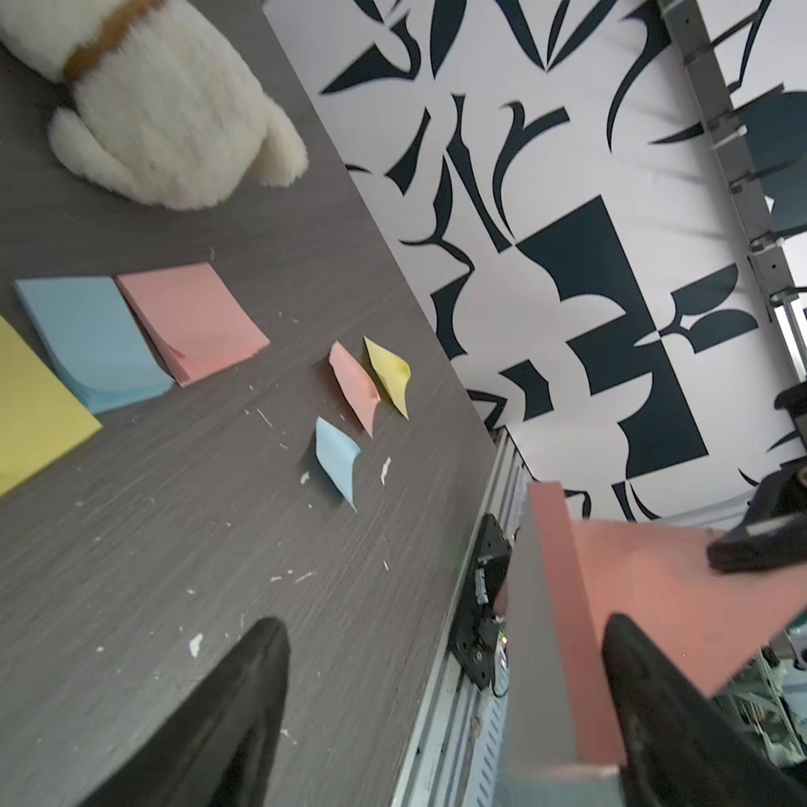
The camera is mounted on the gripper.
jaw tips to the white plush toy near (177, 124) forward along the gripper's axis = 10.4 inches.
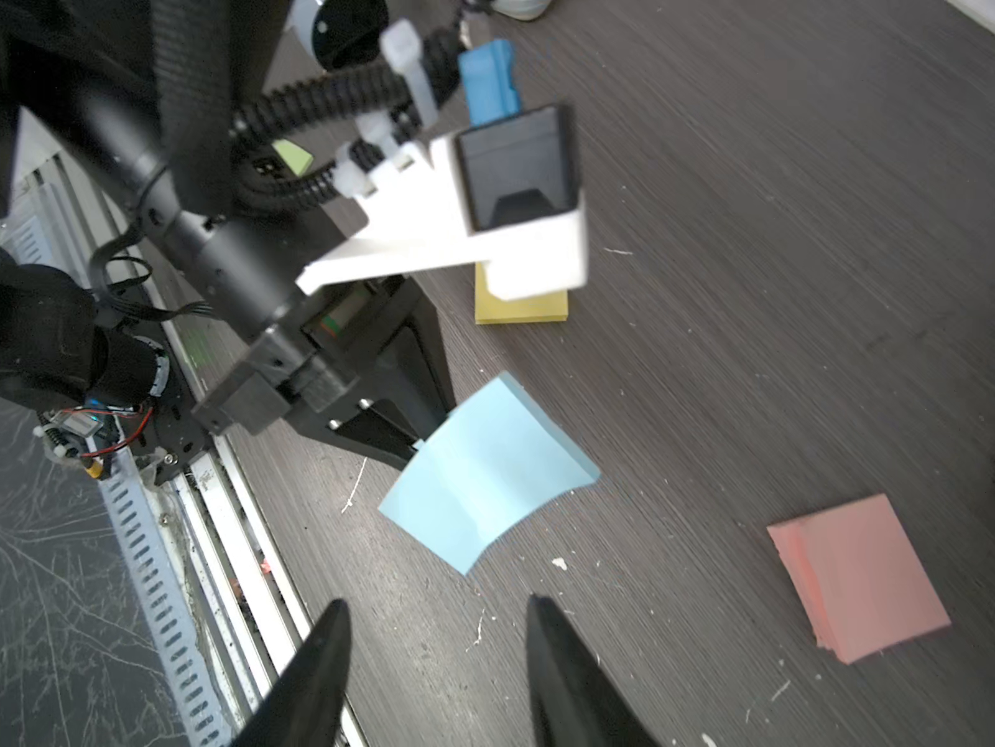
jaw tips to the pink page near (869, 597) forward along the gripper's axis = 4.6 inches.
